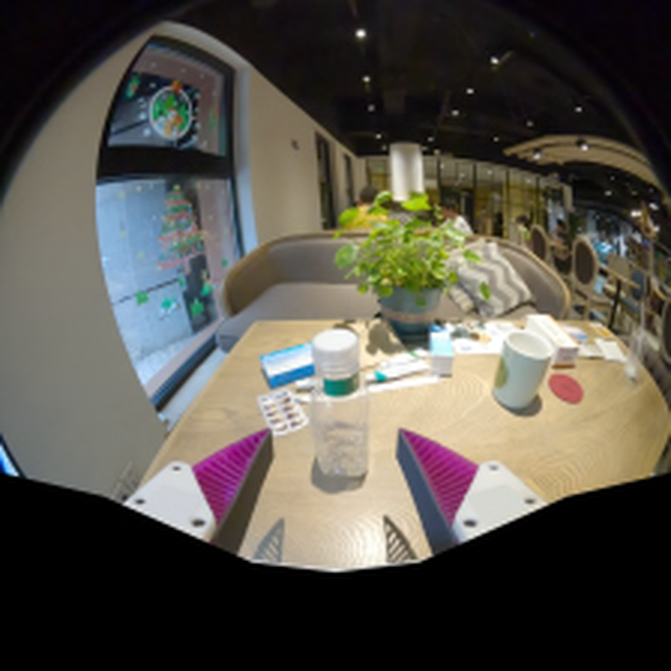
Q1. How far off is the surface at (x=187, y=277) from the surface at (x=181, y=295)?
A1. About 4.1 in.

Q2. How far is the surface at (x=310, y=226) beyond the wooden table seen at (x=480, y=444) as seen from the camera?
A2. About 105.3 in.

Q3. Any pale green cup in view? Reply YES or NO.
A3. YES.

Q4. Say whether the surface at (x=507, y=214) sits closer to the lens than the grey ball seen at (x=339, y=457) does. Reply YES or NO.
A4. I don't see a grey ball.

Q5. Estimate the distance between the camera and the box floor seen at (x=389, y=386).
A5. I don't see any box floor in this image.

